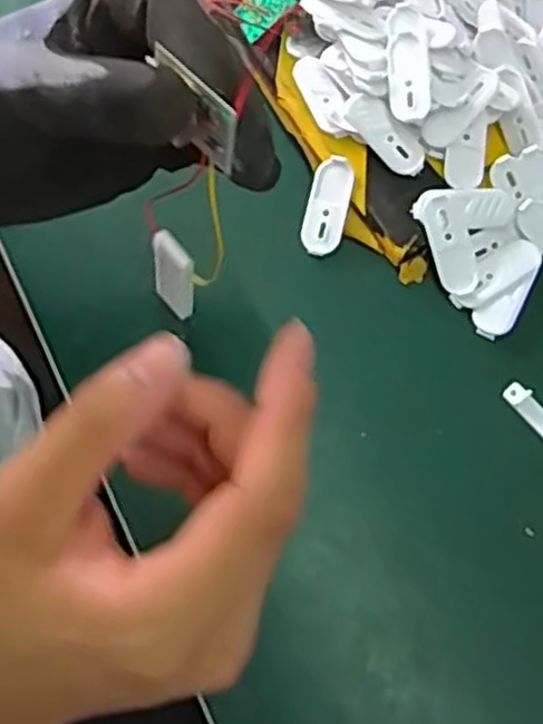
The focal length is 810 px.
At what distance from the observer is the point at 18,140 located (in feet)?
0.780

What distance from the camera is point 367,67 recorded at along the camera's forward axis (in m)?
0.387

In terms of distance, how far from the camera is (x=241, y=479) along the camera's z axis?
21.4 cm

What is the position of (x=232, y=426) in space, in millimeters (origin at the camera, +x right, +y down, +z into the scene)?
(-11, 16, 243)

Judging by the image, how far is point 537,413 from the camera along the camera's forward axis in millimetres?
376

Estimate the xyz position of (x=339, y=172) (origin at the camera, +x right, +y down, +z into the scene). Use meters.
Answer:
(0.035, -0.097, 0.398)

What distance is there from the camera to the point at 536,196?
39.2 cm

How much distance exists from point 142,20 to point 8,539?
0.497 ft

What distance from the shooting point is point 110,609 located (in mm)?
219

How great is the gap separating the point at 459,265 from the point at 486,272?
0.54 inches

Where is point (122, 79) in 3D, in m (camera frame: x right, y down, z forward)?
(-0.041, -0.077, 0.209)

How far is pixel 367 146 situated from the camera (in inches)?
15.68

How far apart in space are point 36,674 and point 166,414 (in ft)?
0.239

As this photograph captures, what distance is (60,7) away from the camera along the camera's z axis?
24.6 cm

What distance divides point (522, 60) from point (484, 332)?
0.143 m

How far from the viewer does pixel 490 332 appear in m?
0.386

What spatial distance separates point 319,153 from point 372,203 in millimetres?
40
